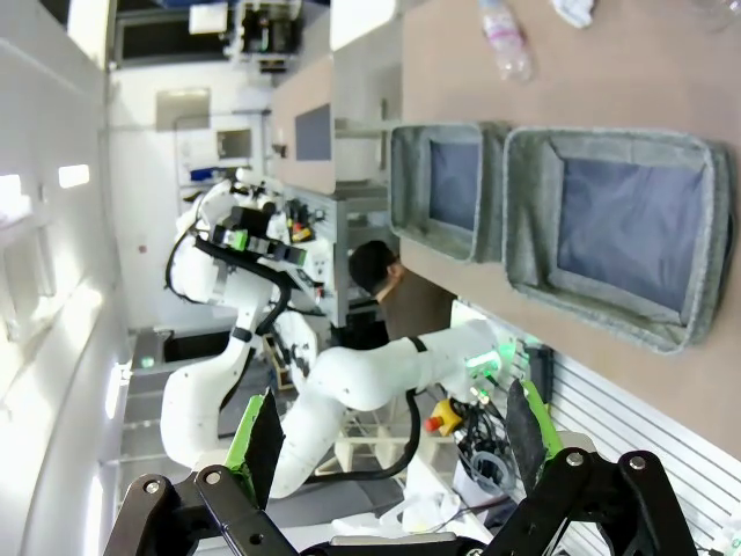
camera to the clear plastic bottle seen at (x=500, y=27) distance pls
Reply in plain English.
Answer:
It's about 52.5 cm away.
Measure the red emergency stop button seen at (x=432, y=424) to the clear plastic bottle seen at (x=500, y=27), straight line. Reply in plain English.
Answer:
It's about 94.4 cm.
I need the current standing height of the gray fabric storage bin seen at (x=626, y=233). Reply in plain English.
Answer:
I'd say 8.0 cm.
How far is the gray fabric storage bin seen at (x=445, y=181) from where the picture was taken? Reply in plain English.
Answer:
79.4 cm.
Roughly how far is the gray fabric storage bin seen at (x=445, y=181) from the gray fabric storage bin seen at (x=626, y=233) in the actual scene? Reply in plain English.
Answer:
Straight line: 40.7 cm.
